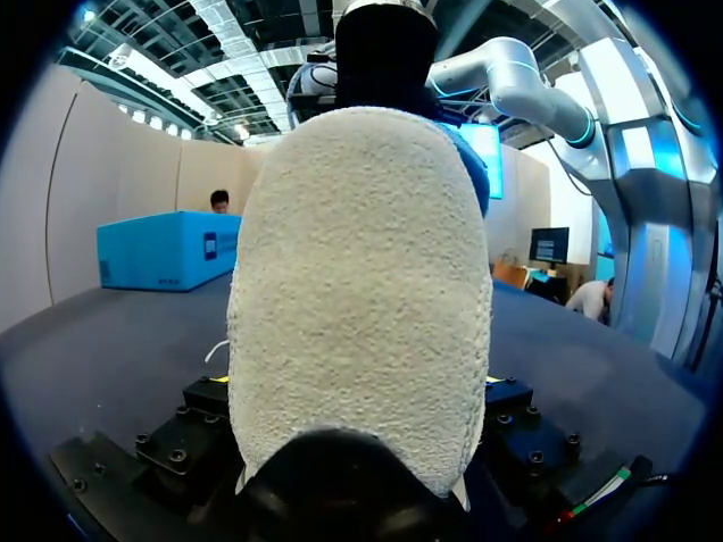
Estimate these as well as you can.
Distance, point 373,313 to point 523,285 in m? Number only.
1.92

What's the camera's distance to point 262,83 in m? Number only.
3.16

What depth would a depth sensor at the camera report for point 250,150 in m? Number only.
2.33

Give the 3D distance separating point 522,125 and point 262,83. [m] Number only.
4.86

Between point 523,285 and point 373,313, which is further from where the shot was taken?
point 523,285

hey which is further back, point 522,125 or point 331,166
point 522,125

